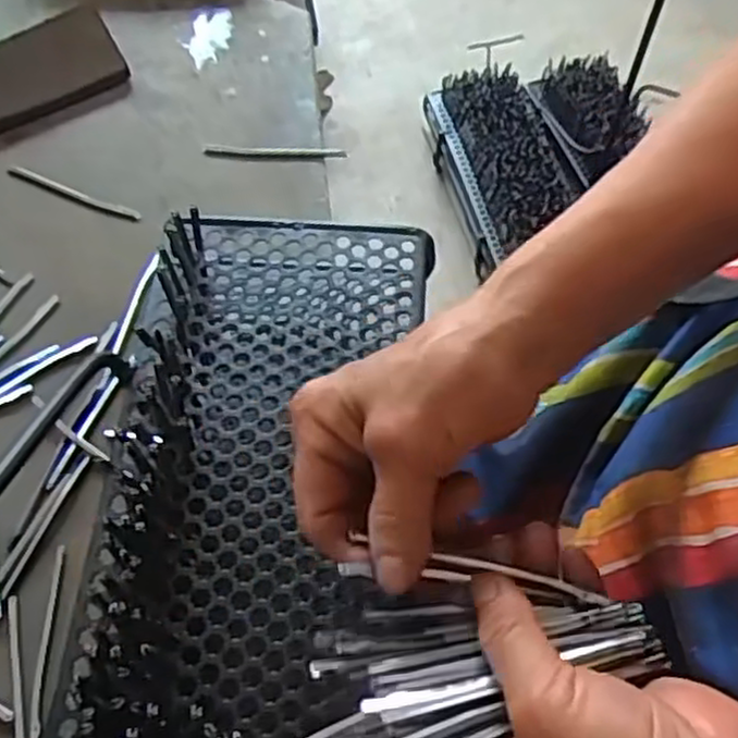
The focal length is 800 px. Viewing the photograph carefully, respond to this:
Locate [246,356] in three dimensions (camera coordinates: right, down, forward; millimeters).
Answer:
(-62, -6, 406)

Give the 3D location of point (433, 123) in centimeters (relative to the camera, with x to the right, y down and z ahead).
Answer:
(10.2, -38.4, 126.2)

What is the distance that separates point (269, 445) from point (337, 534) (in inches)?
3.48

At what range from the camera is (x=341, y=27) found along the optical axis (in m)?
1.415

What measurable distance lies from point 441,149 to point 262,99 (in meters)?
0.653

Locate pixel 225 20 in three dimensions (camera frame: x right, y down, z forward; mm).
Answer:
(-115, -279, 651)

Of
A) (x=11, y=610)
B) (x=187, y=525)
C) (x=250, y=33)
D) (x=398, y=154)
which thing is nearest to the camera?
(x=187, y=525)

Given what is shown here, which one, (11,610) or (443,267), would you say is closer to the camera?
(11,610)

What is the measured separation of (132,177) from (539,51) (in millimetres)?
1022

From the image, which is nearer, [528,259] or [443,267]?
[528,259]

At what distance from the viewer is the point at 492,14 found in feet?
4.596

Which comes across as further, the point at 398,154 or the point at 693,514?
the point at 398,154

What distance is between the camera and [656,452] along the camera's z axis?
1.159ft

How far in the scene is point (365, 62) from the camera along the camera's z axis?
1362 mm

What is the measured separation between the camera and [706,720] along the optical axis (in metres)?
0.247

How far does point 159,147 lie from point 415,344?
0.364 meters

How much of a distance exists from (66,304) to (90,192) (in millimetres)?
91

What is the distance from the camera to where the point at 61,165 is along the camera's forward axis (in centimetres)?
57.3

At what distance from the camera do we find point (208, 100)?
2.015 ft

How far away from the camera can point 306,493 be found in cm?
30.7

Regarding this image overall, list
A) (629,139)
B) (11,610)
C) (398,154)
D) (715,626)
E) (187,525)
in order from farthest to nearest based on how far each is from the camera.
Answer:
(398,154) → (629,139) → (11,610) → (187,525) → (715,626)

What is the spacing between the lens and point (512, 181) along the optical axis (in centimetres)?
110.2

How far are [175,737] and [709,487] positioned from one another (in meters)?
0.228
